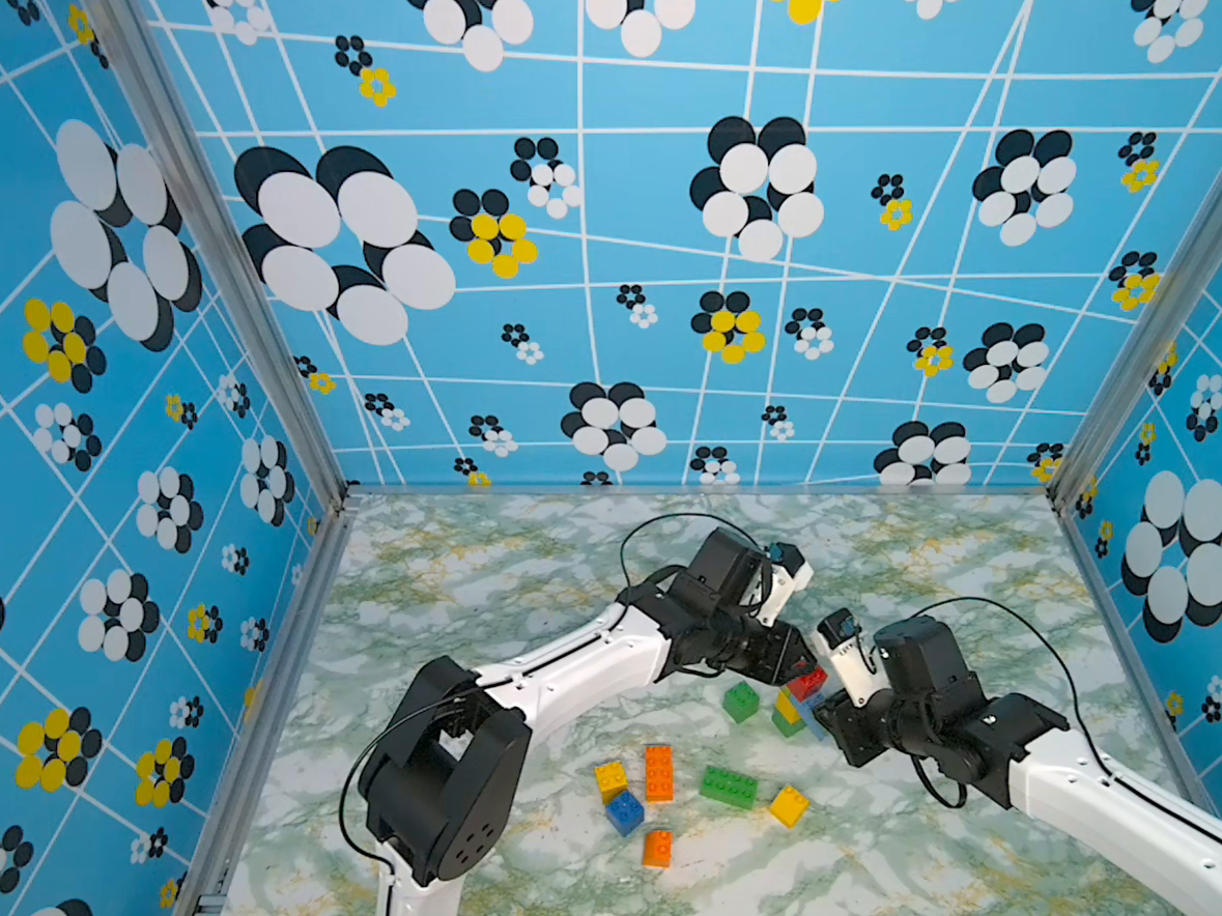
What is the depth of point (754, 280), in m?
0.995
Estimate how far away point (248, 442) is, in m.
1.037
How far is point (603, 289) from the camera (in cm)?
101.6
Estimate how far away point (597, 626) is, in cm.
62.6
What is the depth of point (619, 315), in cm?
103.3
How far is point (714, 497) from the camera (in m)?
1.220
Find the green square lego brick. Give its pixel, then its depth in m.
(741, 702), 0.954 m
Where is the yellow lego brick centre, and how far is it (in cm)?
(788, 807), 88.5 cm
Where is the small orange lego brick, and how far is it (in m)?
(658, 847), 0.849 m
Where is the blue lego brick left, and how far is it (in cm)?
(626, 812), 86.2 cm
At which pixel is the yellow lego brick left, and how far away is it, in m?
(611, 779), 0.888 m
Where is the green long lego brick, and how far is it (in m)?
(718, 784), 0.901 m
